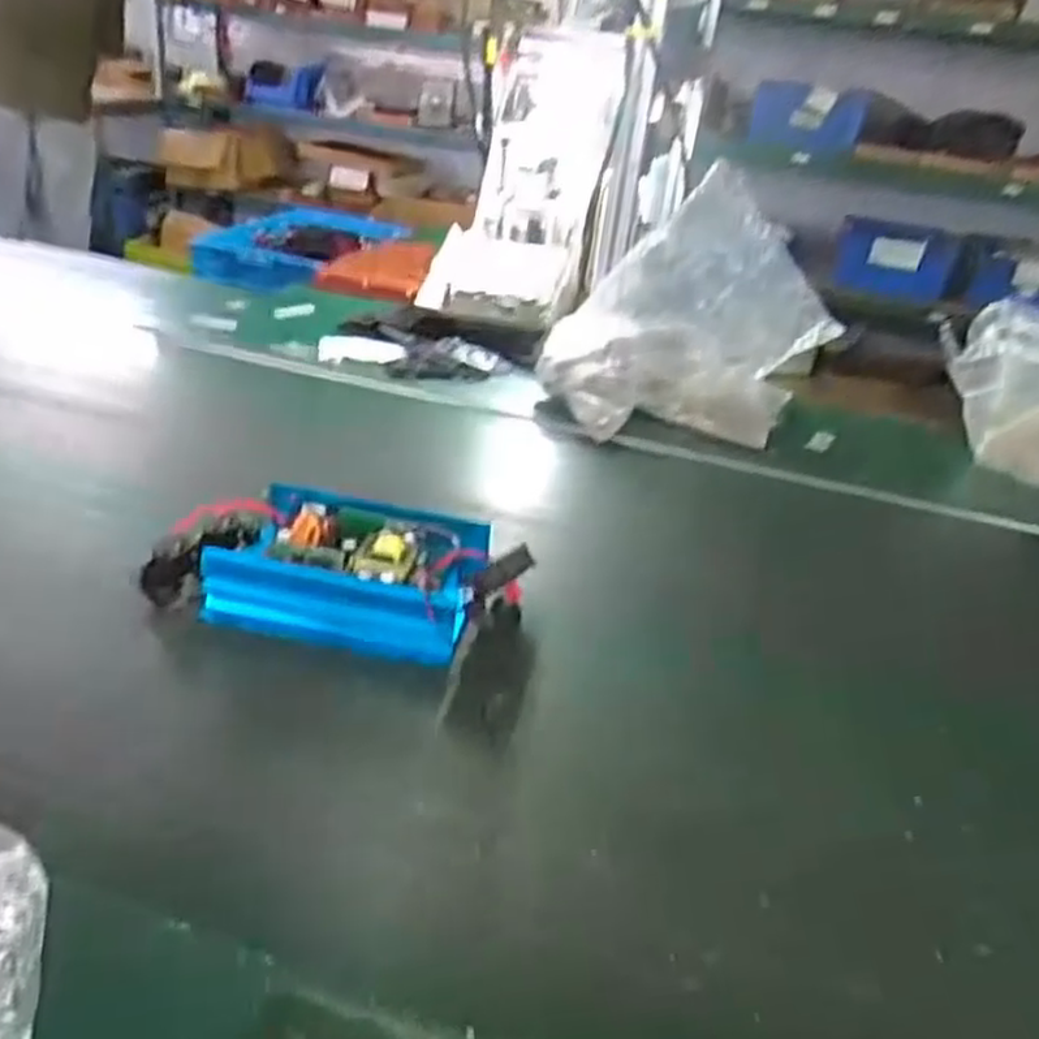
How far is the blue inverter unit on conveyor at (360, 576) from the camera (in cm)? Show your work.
Endpoints: (157, 544), (522, 615)
True span ≈ 33.6 cm
Span in the image = √((522 - 157)² + (615 - 544)²) = 372 px
Focal length ≈ 900 px
Depth = focal length · true span / span in the image = 900 · 33.6 / 372 = 81.3 cm
